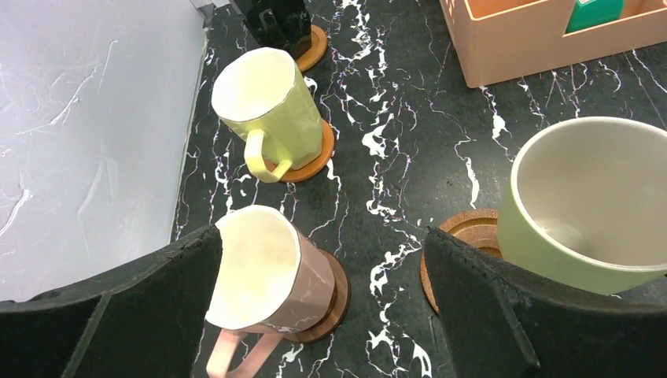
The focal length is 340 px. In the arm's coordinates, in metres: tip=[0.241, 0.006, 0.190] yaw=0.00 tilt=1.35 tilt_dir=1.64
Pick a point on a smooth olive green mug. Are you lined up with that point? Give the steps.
Smooth olive green mug: pixel (263, 102)
Where the gripper would land if lowered straight down: (384, 298)
Gap right in the picture: about -0.076 m
Gap up in the picture: about 0.149 m
Picture right, in the arm's axes = (cos(yaw), sin(yaw)) = (cos(0.00), sin(0.00)) = (1.000, 0.000)
Picture up, in the arm's axes = (-sin(yaw), cos(yaw)) = (0.000, 1.000)
Move = gap right * picture right + gap up * picture up = -0.076 * (1.000, 0.000) + 0.149 * (0.000, 1.000) = (-0.076, 0.149) m
New position = tip + move = (0.241, 0.006) + (-0.076, 0.149) = (0.165, 0.155) m
Distance to move = sqrt((-0.076)^2 + 0.149^2) = 0.167 m
Lined up (within 0.02 m)? 0.167 >= 0.02, so no
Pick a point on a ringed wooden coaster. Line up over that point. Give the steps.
Ringed wooden coaster: pixel (471, 224)
Where the gripper would land if lowered straight down: (384, 298)
Gap right in the picture: about 0.082 m
Gap up in the picture: about 0.057 m
Picture right, in the arm's axes = (cos(yaw), sin(yaw)) = (cos(0.00), sin(0.00)) = (1.000, 0.000)
Picture up, in the arm's axes = (-sin(yaw), cos(yaw)) = (0.000, 1.000)
Move = gap right * picture right + gap up * picture up = 0.082 * (1.000, 0.000) + 0.057 * (0.000, 1.000) = (0.082, 0.057) m
New position = tip + move = (0.241, 0.006) + (0.082, 0.057) = (0.323, 0.063) m
Distance to move = sqrt(0.082^2 + 0.057^2) = 0.100 m
Lined up before moving (within 0.02 m)? 0.100 >= 0.02, so no
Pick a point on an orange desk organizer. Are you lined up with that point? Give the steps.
Orange desk organizer: pixel (513, 43)
Where the gripper would land if lowered straight down: (384, 298)
Gap right in the picture: about 0.145 m
Gap up in the picture: about 0.215 m
Picture right, in the arm's axes = (cos(yaw), sin(yaw)) = (cos(0.00), sin(0.00)) = (1.000, 0.000)
Picture up, in the arm's axes = (-sin(yaw), cos(yaw)) = (0.000, 1.000)
Move = gap right * picture right + gap up * picture up = 0.145 * (1.000, 0.000) + 0.215 * (0.000, 1.000) = (0.145, 0.215) m
New position = tip + move = (0.241, 0.006) + (0.145, 0.215) = (0.386, 0.221) m
Distance to move = sqrt(0.145^2 + 0.215^2) = 0.259 m
Lined up (within 0.02 m)? 0.259 >= 0.02, so no
